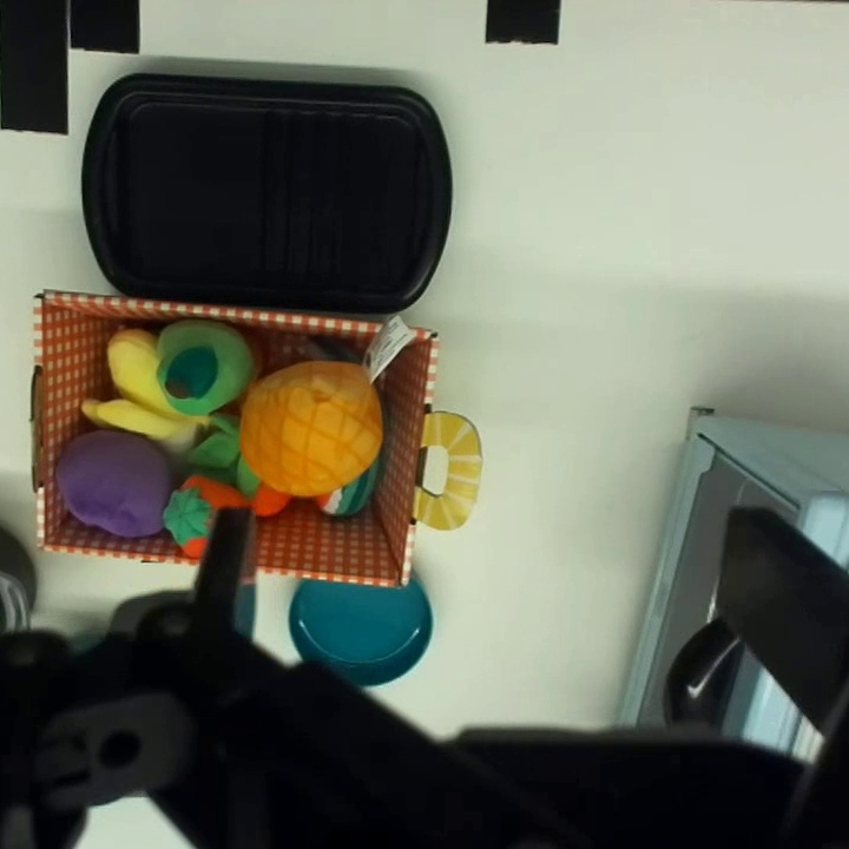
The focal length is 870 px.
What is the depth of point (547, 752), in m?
0.094
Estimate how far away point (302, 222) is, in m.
0.634
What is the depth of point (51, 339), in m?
0.578
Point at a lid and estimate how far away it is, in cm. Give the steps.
Position in the image: (268, 190)
Edges: (83, 183), (450, 204)
Span in the image = sqrt((450 - 83)**2 + (204 - 183)**2) = 368 px
Actual span ~ 26.0 cm
Distance from the camera = focal length * actual span / span in the image = 870 * 26.0 / 368 = 61.5 cm
